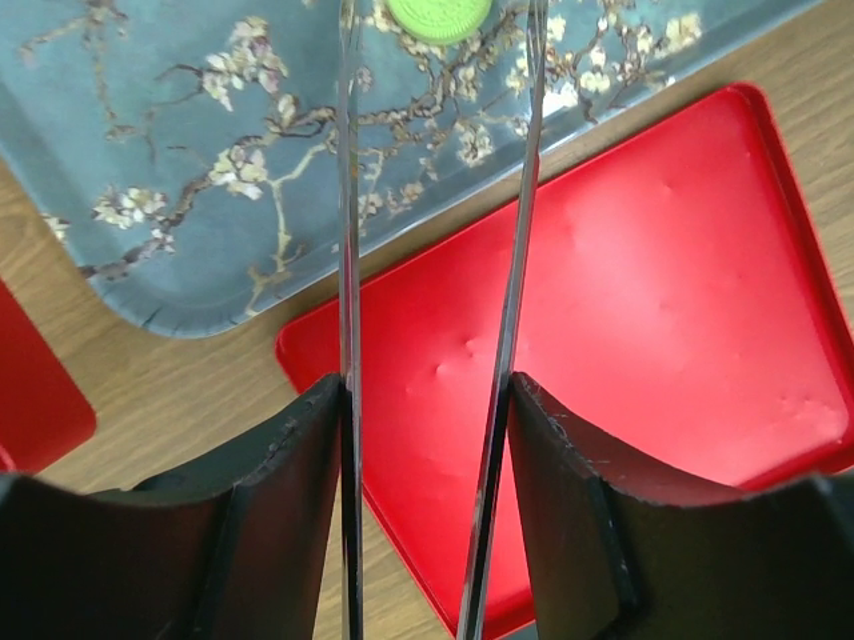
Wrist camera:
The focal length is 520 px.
To align with the gripper, the tray at pixel (167, 132) must be shifted in the image frame to the right.
Measured along the camera's axes, the move that sends the tray at pixel (167, 132) to where the red lid at pixel (46, 416) is comes to 5.4 centimetres to the left, 12.4 centimetres down and 0.1 centimetres forward.
